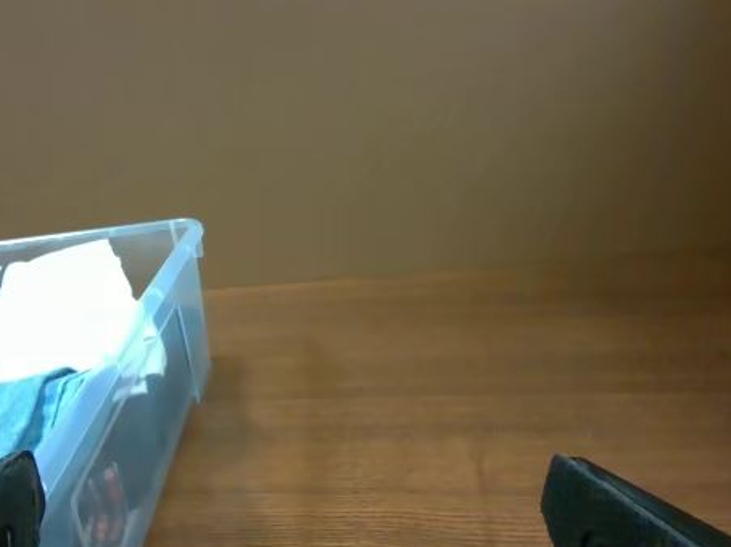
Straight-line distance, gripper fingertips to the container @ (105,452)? The container is 19.9 centimetres away.
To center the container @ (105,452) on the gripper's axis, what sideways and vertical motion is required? Shift 10.1 centimetres to the left and 11.2 centimetres down.
